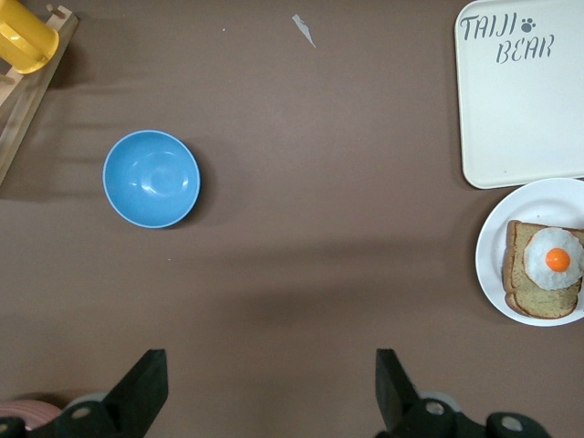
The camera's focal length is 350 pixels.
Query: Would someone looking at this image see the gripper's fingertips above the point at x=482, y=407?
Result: Yes.
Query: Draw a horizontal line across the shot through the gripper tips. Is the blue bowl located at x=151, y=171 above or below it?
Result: Above.
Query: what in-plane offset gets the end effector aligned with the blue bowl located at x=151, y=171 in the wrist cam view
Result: 20.2cm to the left and 10.7cm up.
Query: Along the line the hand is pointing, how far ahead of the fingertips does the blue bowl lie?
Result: About 36.6cm.
